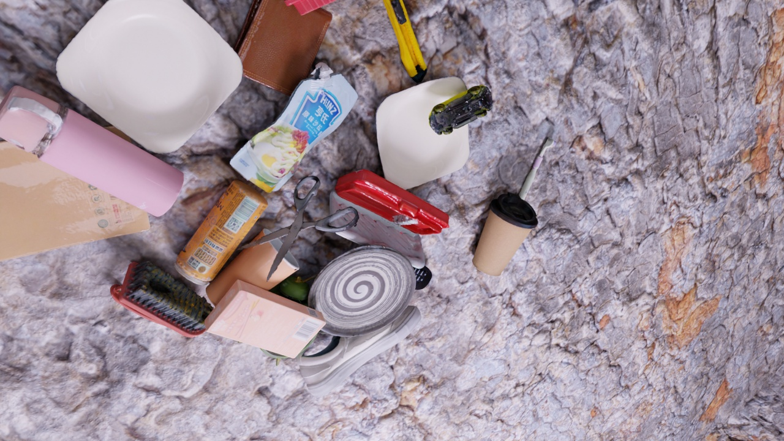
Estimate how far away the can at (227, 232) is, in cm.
77.7
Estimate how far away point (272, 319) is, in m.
0.806
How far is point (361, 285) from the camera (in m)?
0.876
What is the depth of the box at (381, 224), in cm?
88.4
